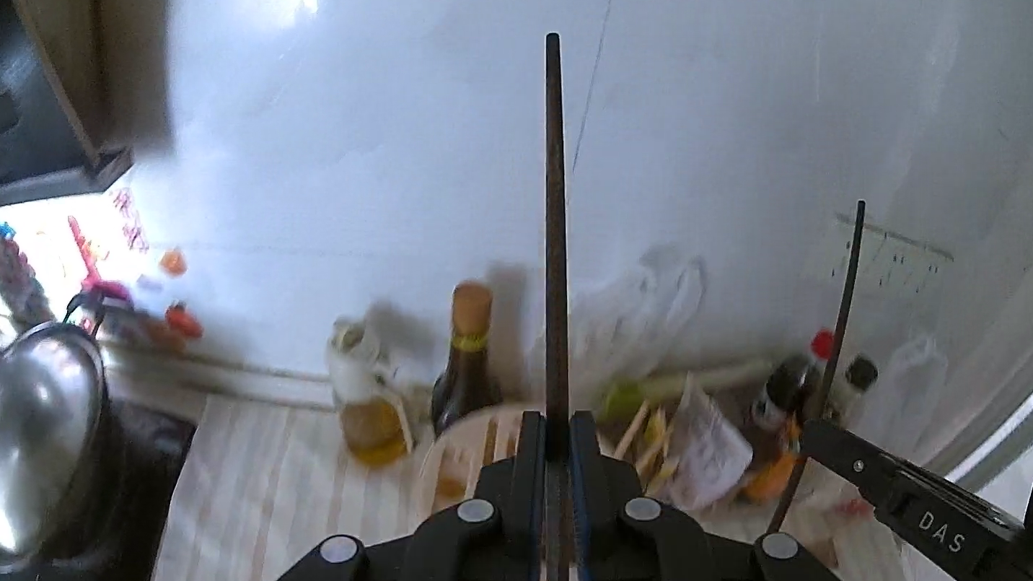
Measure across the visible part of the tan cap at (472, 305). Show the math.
Actual size ≈ 4.3 cm
Edges: (472, 281), (472, 335)
Size in pixels = 335 - 281 = 54 px
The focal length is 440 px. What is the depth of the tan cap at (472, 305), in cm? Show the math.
Depth = focal length · actual size / size in pixels = 440 · 4.3 / 54 = 35.0 cm
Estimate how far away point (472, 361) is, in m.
0.374
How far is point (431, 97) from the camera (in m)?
0.275
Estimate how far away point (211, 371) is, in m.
0.439
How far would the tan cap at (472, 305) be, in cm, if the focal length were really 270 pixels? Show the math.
Depth = focal length · actual size / size in pixels = 270 · 4.3 / 54 = 21.5 cm
